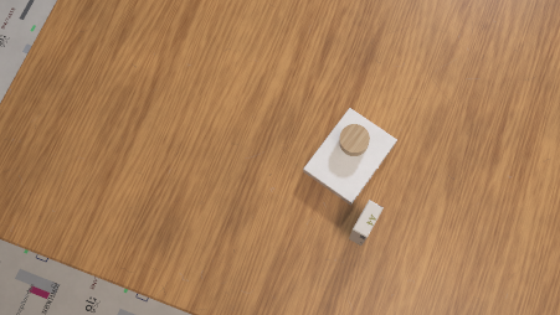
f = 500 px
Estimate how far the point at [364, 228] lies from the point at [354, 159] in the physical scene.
Roughly 79 mm.
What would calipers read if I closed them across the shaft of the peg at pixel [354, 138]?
Roughly 23 mm.
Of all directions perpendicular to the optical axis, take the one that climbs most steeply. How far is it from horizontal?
Roughly 16 deg.
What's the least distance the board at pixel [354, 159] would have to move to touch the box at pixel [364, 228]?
Roughly 12 mm.
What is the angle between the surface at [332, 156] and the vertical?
Roughly 90 deg.
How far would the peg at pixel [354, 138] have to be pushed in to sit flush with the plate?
Roughly 11 mm.
